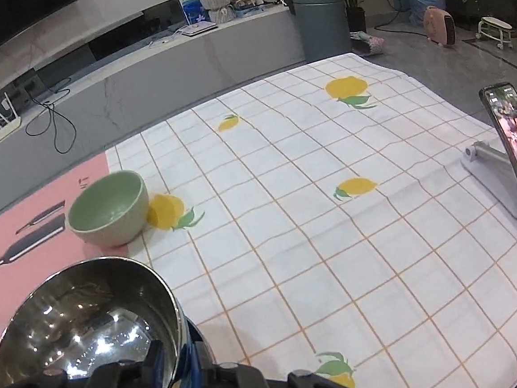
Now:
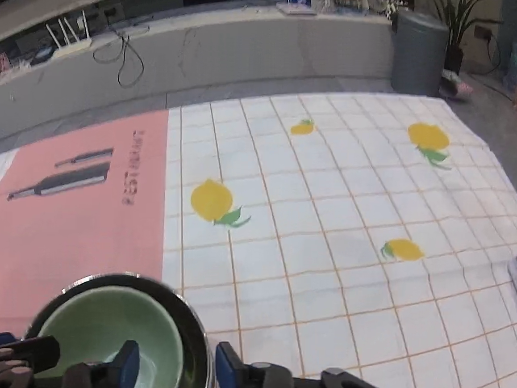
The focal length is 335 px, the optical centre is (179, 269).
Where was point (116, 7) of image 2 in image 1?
[34, 80]
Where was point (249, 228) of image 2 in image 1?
[205, 222]
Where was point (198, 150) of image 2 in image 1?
[140, 175]
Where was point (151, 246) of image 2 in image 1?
hidden
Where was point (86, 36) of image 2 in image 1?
[15, 116]
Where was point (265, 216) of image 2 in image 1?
[217, 207]
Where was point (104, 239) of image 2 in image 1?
hidden
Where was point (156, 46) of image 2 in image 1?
[80, 105]
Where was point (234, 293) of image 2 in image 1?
[209, 282]
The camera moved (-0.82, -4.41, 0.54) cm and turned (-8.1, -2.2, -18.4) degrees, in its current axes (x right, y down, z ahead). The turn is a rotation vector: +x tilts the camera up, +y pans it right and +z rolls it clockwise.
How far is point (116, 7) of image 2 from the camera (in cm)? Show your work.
Same point in image 1: (34, 80)
Lens distortion: too large to triangulate
Estimated depth ≈ 121.2 cm
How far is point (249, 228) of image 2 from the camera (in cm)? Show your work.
Same point in image 1: (205, 222)
Lens distortion: small
Without the rotation = (205, 222) rotated by (8.1, 2.2, 18.4) degrees = (240, 186)
Shift in y = 186 − 228 = -42 px
Pixels from centre = 186 − 269 = -83 px
Depth = (focal length × move down − pixels from centre × move ahead) / shift = (335 × (-4.41) − (-83) × 0.54) / (-42) = (-1477.35 − (-44.82)) / (-42) = -1432.53 / (-42) = 34.1 cm
